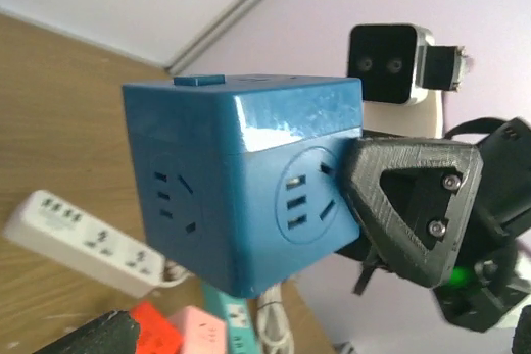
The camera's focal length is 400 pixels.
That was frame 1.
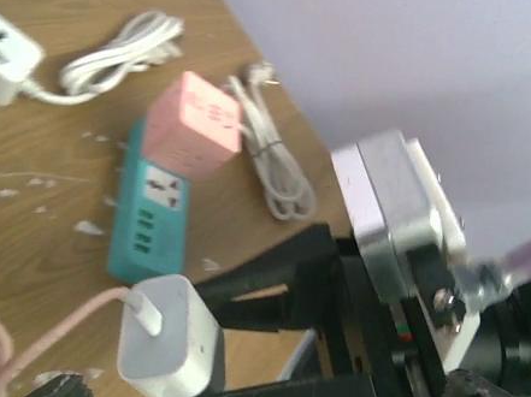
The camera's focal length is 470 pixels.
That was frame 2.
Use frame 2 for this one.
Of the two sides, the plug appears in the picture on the left.
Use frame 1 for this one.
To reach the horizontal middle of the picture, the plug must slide right.
